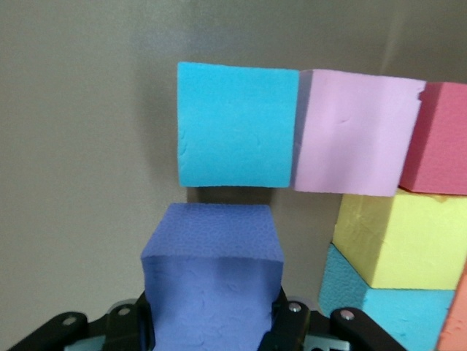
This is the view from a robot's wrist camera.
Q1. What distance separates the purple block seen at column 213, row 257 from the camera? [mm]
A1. 108 millimetres.

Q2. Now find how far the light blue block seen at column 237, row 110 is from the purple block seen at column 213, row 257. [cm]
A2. 6.8 centimetres.

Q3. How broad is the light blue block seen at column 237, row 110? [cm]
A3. 5.6 centimetres.

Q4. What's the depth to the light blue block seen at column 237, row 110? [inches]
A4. 5.3 inches.

